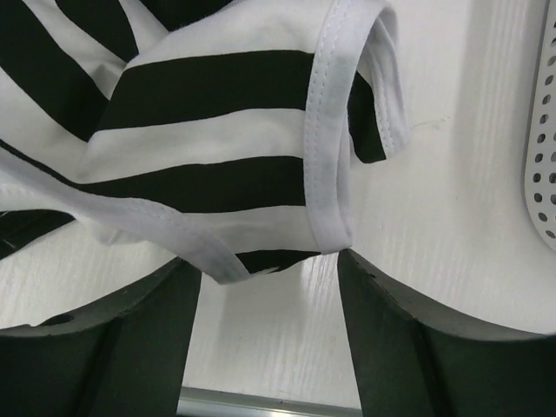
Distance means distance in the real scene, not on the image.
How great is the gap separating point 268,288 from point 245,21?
12.7 cm

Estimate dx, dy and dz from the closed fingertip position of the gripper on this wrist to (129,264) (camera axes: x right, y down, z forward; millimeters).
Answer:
(-71, 7, 21)

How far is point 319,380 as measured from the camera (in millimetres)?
188

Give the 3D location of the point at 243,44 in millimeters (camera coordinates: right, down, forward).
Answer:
(-11, -52, 107)

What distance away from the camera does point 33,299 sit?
0.535 ft

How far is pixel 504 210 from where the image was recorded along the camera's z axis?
0.206m

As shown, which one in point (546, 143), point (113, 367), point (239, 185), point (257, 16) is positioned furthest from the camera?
point (546, 143)

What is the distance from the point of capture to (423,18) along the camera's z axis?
0.644 feet

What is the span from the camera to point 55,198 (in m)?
0.109

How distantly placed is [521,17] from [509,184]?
10.3cm

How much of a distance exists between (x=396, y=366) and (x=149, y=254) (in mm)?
131

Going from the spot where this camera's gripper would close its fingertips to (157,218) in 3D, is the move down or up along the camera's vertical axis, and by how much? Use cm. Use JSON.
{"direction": "up", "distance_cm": 1.8}

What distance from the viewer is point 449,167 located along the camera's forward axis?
20.0cm

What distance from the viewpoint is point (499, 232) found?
0.675 feet

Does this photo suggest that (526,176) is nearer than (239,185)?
No

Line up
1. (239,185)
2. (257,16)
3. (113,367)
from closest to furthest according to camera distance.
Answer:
(113,367) < (257,16) < (239,185)

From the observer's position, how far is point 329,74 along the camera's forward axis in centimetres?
10.4

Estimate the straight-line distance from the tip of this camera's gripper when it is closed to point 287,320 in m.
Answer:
0.053

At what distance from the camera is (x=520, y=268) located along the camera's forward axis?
209mm

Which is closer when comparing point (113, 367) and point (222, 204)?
point (113, 367)

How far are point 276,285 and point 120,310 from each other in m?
0.108

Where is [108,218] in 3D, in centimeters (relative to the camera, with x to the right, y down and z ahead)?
(-5.6, 0.2, 11.2)

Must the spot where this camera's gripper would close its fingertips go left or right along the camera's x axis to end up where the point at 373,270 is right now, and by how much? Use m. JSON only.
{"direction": "right", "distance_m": 0.037}

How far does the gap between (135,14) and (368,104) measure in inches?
3.75

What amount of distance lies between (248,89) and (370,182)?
4.05 inches

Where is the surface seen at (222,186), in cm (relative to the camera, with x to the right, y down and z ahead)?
(-2.0, -0.9, 12.3)
